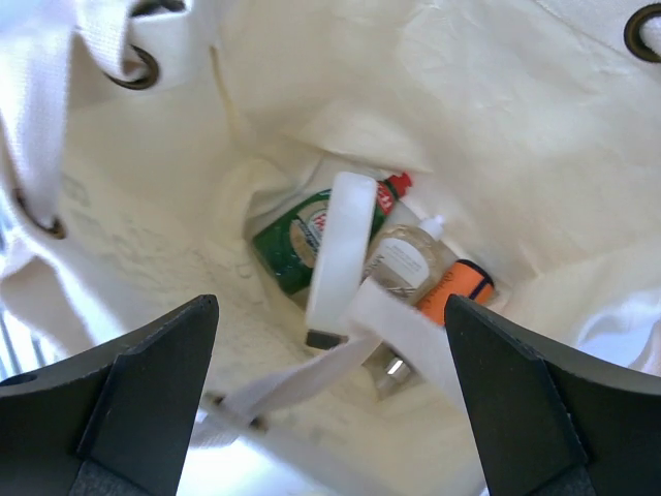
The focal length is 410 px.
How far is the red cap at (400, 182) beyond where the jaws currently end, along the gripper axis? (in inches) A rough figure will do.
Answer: About 12 in.
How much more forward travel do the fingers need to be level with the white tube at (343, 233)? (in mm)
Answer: About 203 mm.
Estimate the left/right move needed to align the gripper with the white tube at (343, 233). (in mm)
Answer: 12 mm to the right.
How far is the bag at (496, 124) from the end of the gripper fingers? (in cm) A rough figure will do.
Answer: About 24 cm.
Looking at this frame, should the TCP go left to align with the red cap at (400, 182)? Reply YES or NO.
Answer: NO.
